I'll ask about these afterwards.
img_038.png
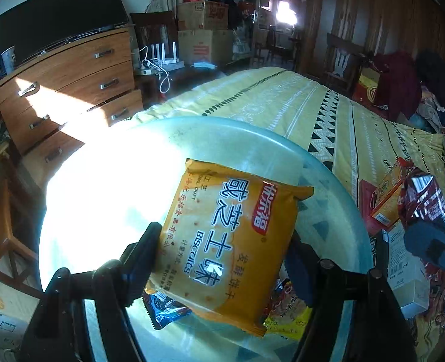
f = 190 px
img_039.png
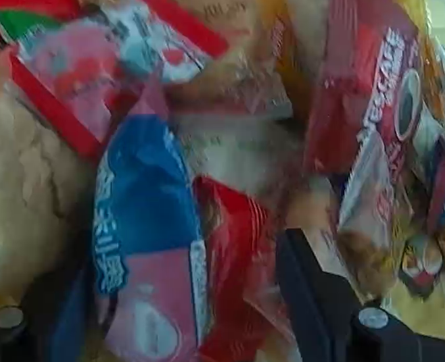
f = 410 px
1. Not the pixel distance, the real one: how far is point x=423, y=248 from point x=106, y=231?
~20.7 centimetres
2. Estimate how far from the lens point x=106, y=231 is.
~9.7 centimetres
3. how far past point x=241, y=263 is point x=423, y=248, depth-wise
~9.9 centimetres
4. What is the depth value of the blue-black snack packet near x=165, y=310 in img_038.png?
~16.4 centimetres
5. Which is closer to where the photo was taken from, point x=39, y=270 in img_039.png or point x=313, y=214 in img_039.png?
point x=39, y=270 in img_039.png
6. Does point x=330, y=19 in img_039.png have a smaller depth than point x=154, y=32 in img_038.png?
yes
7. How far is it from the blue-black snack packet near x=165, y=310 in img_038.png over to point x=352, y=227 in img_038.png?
~23.1 centimetres
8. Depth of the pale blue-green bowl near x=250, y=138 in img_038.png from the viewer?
~27.4 centimetres
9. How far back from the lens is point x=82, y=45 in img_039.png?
~11.1 centimetres
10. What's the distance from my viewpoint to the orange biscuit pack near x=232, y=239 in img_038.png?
~8.5 centimetres
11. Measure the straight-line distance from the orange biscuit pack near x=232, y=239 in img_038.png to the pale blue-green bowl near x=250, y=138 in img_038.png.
~21.3 centimetres
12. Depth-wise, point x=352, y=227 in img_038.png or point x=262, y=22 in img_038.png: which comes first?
point x=352, y=227 in img_038.png
